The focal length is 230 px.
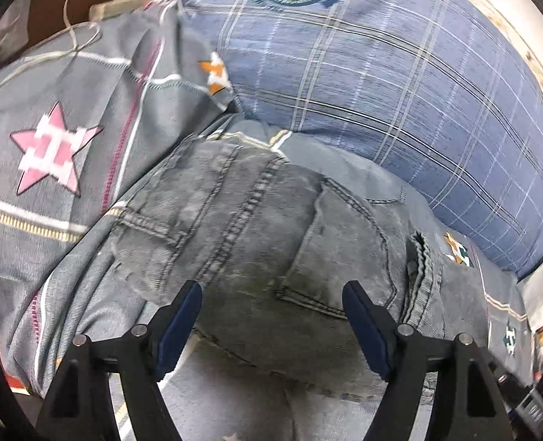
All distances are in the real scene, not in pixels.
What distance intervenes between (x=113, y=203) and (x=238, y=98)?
27.7 centimetres

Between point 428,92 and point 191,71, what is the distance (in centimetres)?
36.9

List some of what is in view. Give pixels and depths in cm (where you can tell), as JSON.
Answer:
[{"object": "blue plaid pillow", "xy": [385, 84], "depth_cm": 27.6}, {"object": "white charger cable", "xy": [71, 36]}, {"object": "grey star-print bedsheet", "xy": [53, 202]}]

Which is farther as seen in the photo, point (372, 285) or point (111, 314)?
point (372, 285)

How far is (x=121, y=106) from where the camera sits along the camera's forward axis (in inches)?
7.14

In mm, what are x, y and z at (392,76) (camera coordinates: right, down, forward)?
(189, -227, 266)

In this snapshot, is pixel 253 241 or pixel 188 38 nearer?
pixel 253 241

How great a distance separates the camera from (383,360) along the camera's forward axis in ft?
0.196

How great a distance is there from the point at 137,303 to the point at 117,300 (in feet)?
0.057

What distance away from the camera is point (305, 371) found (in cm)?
12.5

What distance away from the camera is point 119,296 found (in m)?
0.138

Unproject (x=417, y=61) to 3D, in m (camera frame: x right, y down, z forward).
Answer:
(0.234, -0.257, 0.239)

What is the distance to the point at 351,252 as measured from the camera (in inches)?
7.04

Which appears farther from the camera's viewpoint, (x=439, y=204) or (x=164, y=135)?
(x=439, y=204)

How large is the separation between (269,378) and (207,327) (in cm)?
6.8

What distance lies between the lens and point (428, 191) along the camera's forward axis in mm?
355

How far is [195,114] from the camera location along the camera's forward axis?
26.7cm

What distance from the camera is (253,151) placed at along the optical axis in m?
0.197
